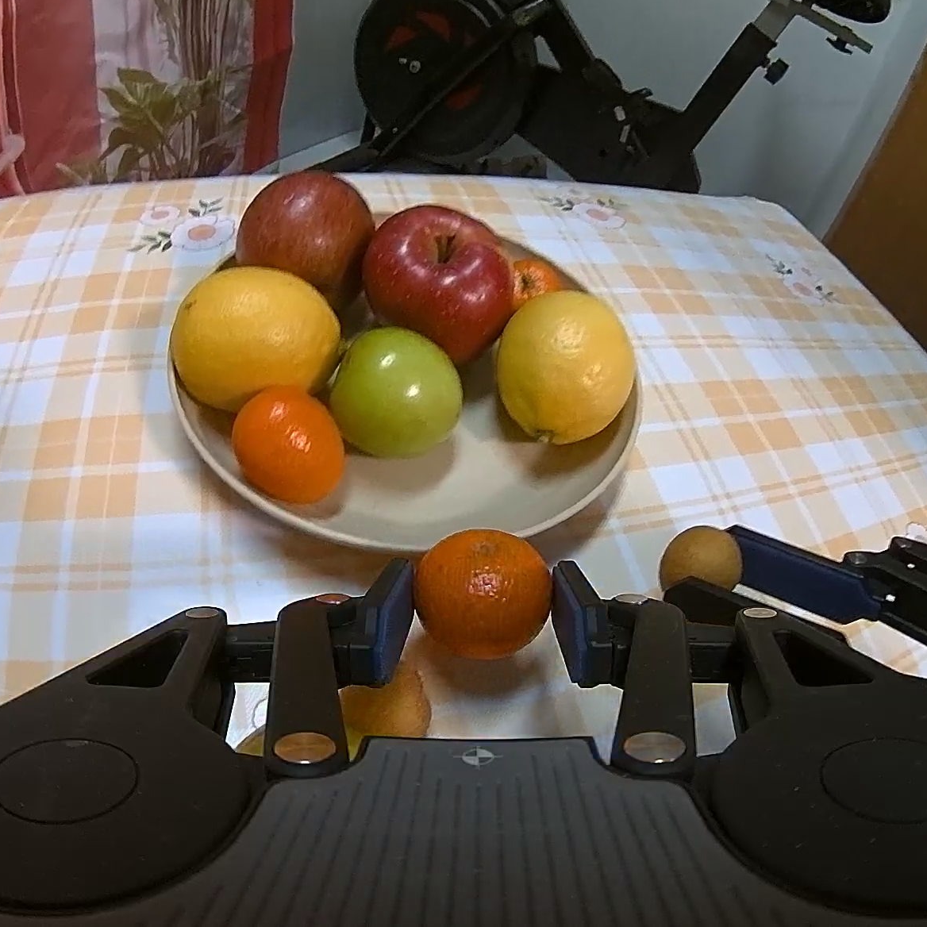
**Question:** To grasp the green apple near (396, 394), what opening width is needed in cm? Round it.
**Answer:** 5 cm

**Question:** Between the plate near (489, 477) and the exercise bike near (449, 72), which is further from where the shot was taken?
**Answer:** the exercise bike

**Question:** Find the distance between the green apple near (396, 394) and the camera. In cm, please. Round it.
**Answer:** 20 cm

